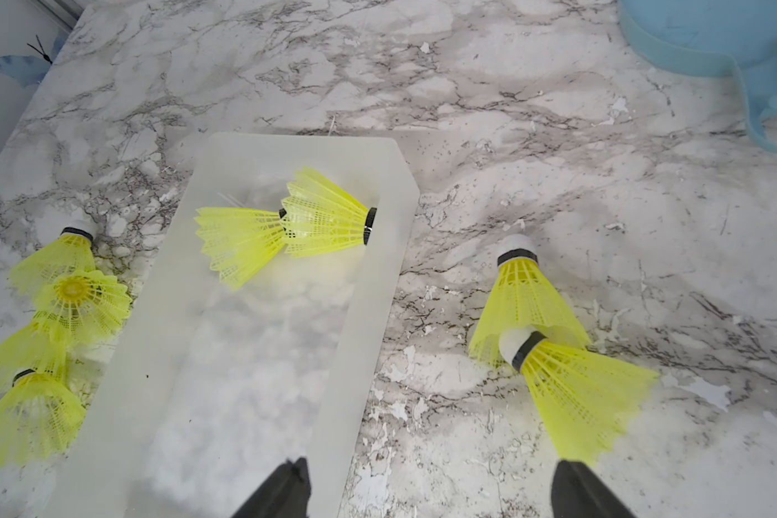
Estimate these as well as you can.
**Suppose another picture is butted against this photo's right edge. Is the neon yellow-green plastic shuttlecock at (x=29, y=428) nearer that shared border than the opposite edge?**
No

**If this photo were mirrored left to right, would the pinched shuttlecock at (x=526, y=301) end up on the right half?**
No

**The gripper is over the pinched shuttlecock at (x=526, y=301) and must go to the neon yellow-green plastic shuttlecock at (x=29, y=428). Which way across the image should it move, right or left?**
Left

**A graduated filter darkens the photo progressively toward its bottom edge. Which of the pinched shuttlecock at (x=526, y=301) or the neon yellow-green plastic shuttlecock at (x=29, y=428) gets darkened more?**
The neon yellow-green plastic shuttlecock

